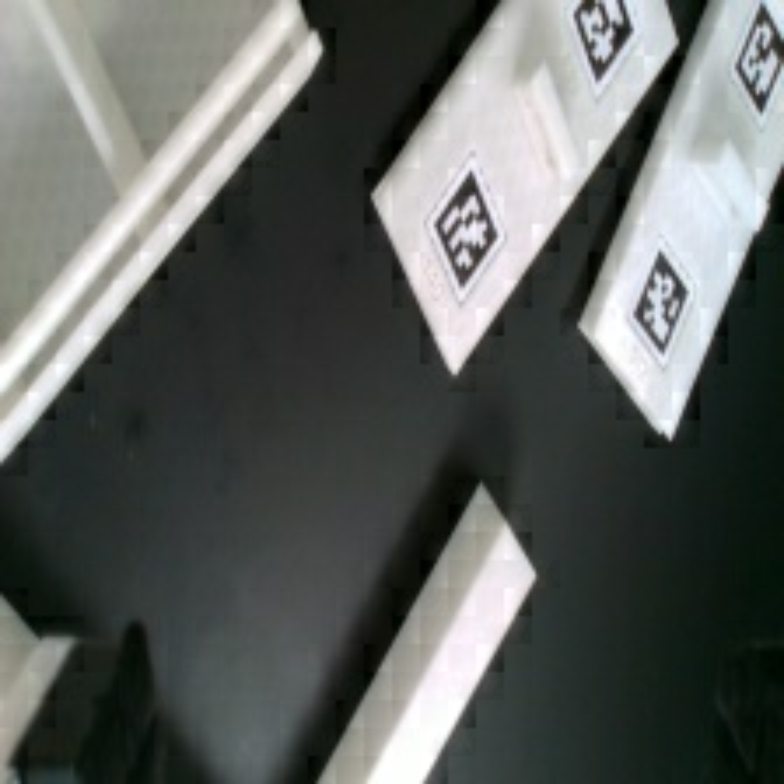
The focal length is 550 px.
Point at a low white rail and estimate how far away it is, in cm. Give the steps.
Location: (456, 649)
Opposite edges: (400, 633), (480, 677)
Size in the image = √((480 − 400)² + (677 − 633)²) = 91 px
Actual size ≈ 3.8 cm
Depth = focal length × actual size / size in the image = 550 × 3.8 / 91 = 23.0 cm
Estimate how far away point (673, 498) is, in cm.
28.1
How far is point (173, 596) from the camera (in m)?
0.233
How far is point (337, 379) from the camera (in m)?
0.237
